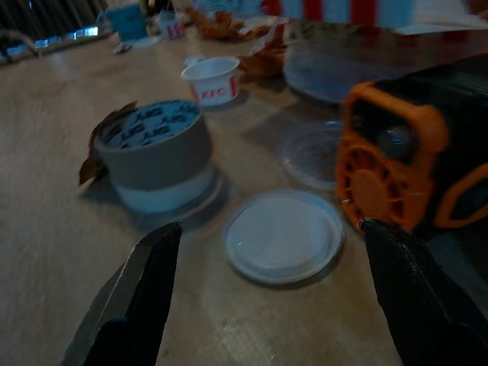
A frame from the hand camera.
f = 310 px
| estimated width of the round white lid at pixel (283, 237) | 0.070 metres |
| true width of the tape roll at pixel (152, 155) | 0.073 metres |
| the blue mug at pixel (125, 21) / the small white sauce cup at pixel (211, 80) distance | 0.559 metres |
